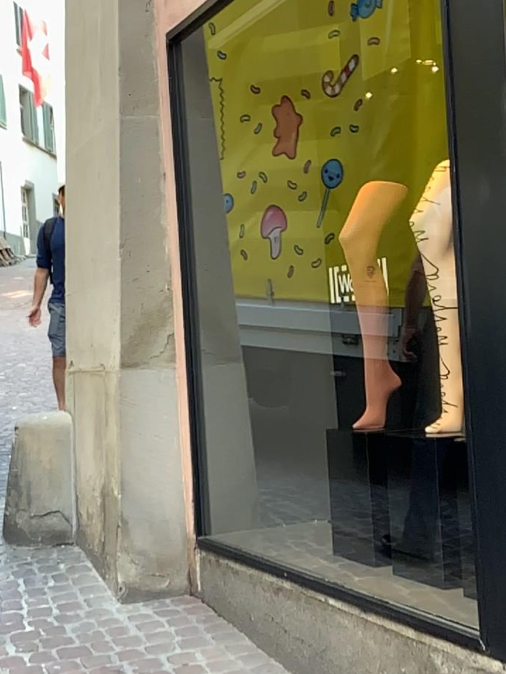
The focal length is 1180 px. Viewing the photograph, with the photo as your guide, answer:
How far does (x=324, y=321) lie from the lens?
14.0 feet

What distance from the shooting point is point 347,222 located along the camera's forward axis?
3.60m

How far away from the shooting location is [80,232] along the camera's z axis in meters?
4.51

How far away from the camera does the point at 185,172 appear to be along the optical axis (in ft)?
13.9

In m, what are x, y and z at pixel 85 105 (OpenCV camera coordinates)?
(-0.62, -0.86, 4.41)

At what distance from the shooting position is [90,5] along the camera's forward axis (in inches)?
170

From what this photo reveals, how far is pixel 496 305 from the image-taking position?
7.80 ft

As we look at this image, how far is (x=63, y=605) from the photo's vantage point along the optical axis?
160 inches

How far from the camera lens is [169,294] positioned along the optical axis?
420cm

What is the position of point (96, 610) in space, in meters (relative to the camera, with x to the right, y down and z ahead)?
(-0.53, 0.93, 4.02)

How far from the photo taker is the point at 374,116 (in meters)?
3.96

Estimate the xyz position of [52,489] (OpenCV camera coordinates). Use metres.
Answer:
(-0.80, 0.60, 4.71)
